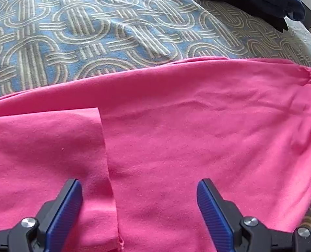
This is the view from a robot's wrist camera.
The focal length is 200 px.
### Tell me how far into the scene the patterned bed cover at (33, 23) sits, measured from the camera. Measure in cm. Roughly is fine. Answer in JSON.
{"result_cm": 20}

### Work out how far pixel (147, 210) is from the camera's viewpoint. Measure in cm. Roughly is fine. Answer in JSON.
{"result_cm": 13}

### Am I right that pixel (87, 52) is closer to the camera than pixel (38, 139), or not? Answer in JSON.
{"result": false}

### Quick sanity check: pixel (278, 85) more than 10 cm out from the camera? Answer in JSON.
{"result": true}

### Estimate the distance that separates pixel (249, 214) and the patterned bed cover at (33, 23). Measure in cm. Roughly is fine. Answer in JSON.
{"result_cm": 32}

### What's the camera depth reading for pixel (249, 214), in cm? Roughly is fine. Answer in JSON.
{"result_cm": 14}

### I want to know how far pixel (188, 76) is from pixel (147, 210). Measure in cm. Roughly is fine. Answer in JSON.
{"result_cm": 13}

